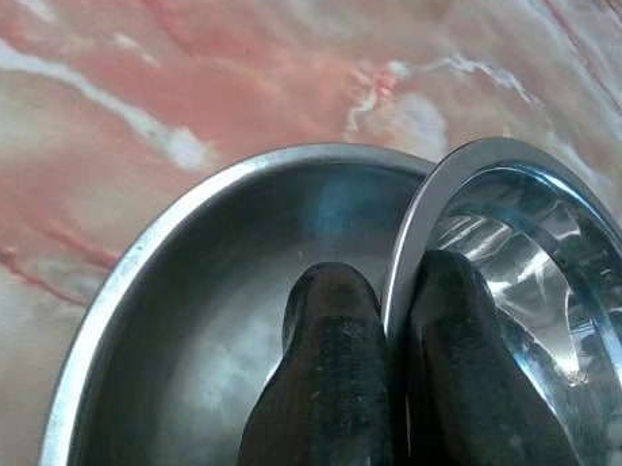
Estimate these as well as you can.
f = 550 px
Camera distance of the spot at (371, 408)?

~6.0 centimetres

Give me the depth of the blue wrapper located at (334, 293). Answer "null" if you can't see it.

null

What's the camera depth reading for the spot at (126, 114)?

~18.1 centimetres

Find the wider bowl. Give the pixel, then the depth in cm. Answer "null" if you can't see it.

(166, 343), 12.9 centimetres

